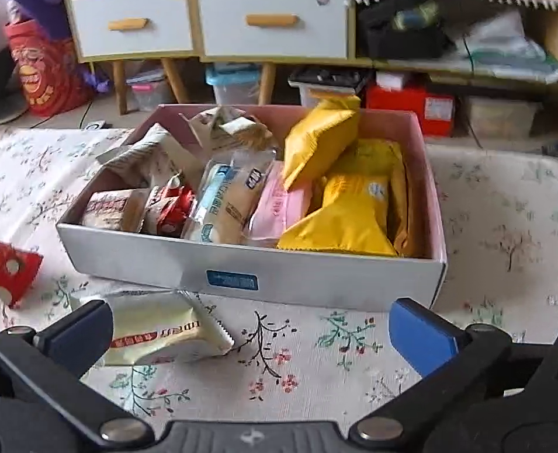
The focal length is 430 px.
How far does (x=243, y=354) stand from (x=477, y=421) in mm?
197

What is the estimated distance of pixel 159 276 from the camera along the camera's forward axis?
0.275 metres

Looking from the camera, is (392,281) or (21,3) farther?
(21,3)

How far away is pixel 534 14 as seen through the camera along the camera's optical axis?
0.905 m

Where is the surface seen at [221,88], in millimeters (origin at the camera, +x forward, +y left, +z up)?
(1131, 154, 373)

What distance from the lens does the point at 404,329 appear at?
11.6cm

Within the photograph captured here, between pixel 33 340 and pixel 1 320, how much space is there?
0.236 m

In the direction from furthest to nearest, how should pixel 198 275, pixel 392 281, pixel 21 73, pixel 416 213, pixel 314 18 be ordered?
1. pixel 21 73
2. pixel 314 18
3. pixel 416 213
4. pixel 198 275
5. pixel 392 281

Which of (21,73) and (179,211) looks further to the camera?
(21,73)

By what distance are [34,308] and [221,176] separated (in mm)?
171

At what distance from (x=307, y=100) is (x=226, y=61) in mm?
234

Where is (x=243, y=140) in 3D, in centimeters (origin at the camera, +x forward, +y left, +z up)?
(35.6, 2.9, 7.1)

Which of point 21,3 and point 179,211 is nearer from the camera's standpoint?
point 179,211

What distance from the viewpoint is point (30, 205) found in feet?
1.219

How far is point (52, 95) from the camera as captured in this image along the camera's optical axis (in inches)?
49.13

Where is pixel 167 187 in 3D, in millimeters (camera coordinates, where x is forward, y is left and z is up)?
(313, 82, 28)

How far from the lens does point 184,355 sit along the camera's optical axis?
0.748 feet

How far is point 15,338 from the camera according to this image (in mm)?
78

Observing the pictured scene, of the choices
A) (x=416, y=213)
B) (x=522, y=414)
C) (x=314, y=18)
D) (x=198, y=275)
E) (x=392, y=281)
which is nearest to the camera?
(x=522, y=414)

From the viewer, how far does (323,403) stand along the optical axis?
0.714 feet

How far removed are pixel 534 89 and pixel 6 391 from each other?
115.0 centimetres

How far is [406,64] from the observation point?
0.943m

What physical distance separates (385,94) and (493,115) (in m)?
0.291
